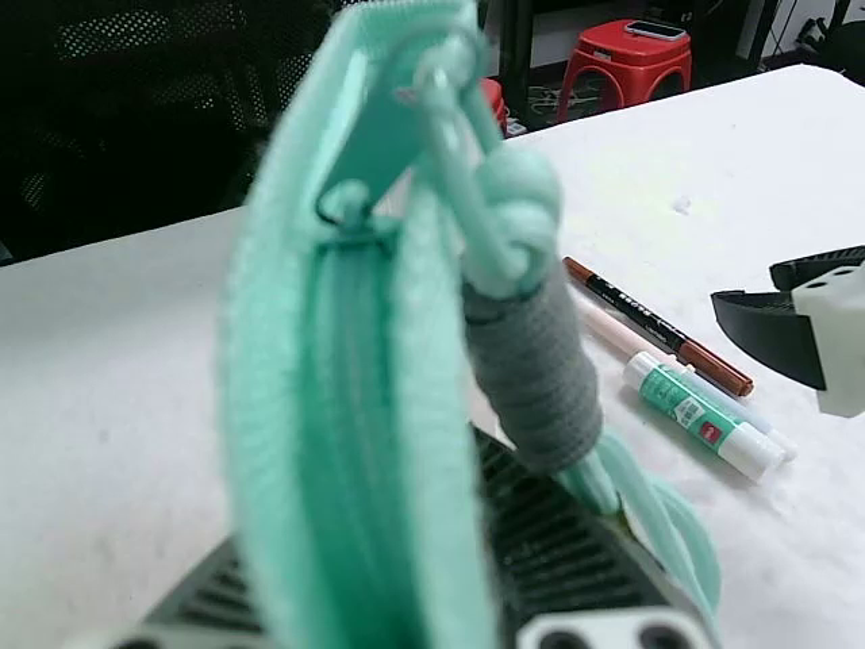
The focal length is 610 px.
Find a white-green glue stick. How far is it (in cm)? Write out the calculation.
Position in the image: (752, 453)
Edges: (629, 361), (773, 468)
Size in the image = sqrt((773 - 629)^2 + (468 - 361)^2) = 179 px
Actual size: about 9.1 cm
Depth = focal length * actual size / size in the image = 610 * 9.1 / 179 = 31.0 cm
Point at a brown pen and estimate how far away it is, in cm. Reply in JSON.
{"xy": [662, 331], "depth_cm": 38.4}
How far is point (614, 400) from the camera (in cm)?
35.7
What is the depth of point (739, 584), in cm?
27.5
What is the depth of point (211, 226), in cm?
52.1
